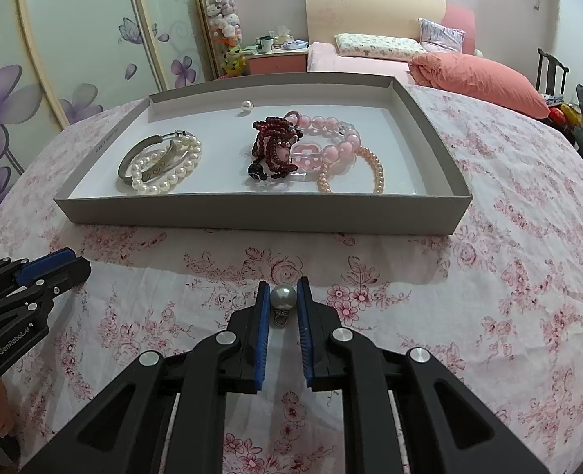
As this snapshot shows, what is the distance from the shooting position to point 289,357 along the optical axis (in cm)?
11.0

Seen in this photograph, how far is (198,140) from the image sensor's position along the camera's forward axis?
23.1 centimetres

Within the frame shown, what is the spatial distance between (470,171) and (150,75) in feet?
5.44

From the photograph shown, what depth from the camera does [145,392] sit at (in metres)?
0.05

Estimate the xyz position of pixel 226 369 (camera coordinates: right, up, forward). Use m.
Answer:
(-0.019, -0.040, 0.068)

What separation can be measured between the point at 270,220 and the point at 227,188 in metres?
0.06

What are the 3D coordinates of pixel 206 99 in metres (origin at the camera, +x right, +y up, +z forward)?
(-0.107, 0.173, 0.272)

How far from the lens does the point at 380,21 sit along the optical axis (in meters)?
1.34

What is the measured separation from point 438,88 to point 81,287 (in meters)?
1.28

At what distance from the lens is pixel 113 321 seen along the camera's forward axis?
12.2 centimetres

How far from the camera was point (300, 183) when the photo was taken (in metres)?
0.18

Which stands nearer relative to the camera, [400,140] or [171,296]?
[171,296]

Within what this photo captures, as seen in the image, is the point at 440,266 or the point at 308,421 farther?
the point at 440,266

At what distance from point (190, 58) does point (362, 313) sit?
210.0 centimetres

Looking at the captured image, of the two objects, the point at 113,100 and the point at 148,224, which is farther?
the point at 113,100

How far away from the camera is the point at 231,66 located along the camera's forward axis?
1.68 metres

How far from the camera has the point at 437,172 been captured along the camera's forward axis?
15.6cm

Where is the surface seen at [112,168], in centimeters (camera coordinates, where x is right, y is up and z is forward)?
(-20.0, 7.5, 22.2)

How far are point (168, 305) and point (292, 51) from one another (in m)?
1.93

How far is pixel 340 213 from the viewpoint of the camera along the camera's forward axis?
0.433 ft

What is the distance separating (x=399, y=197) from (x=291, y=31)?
2.21 metres

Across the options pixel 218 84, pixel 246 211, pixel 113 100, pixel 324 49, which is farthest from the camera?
pixel 324 49

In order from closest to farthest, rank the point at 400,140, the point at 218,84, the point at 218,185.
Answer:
the point at 218,185 → the point at 400,140 → the point at 218,84
